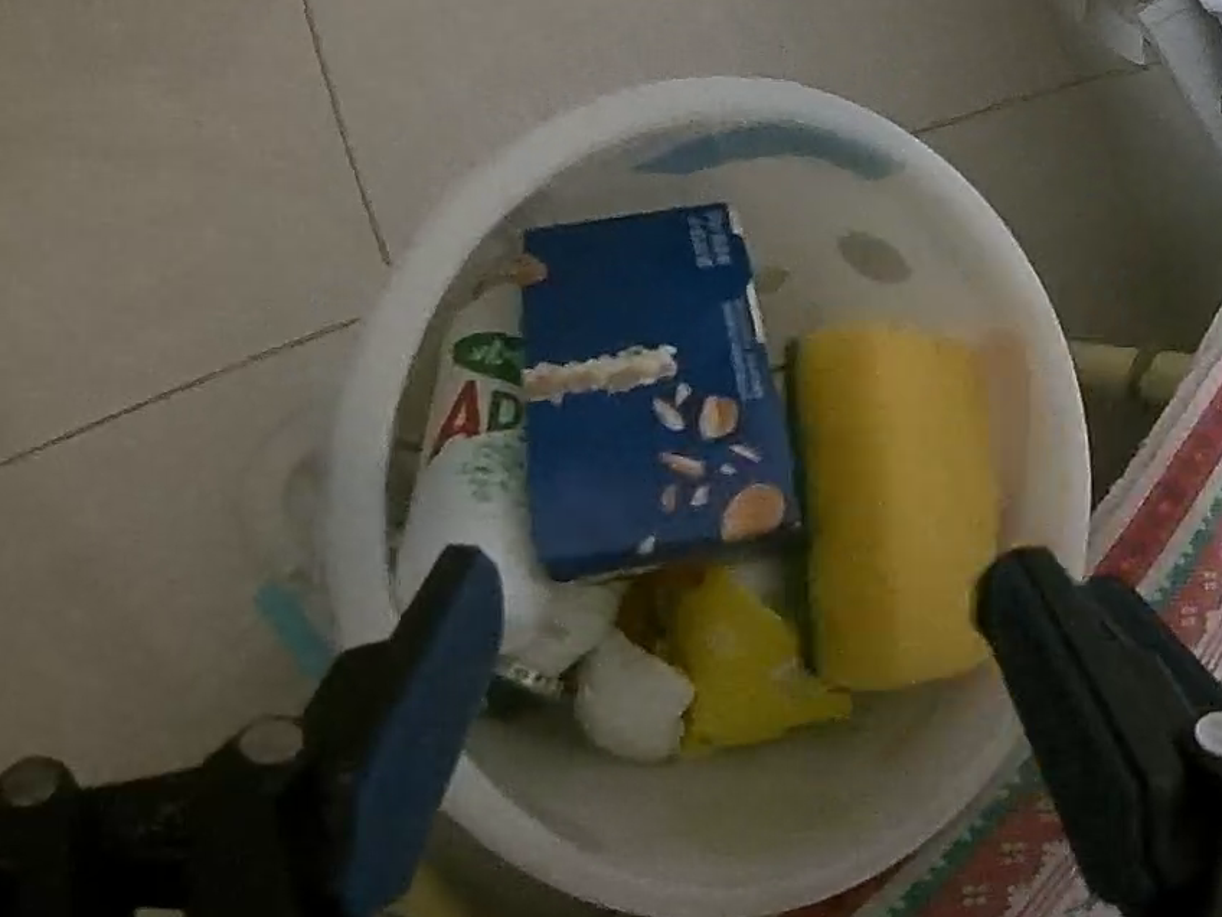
Measured across, the blue carton comes to 6 cm.
